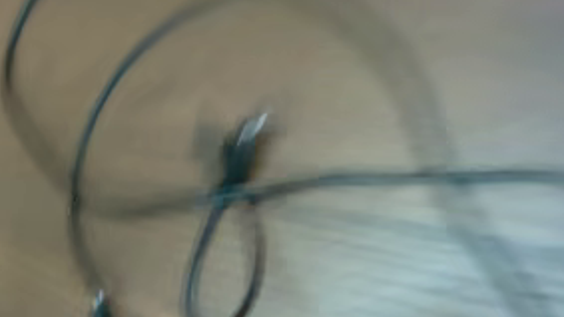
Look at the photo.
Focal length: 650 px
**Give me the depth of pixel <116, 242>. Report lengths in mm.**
369 mm, roughly.

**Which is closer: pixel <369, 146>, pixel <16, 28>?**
Pixel <369, 146> is nearer the lens.

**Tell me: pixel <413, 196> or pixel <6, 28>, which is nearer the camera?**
Going with pixel <413, 196>.

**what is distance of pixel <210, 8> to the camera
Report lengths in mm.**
Roughly 401 mm from the viewpoint.

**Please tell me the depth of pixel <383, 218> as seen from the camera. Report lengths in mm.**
342 mm, roughly.

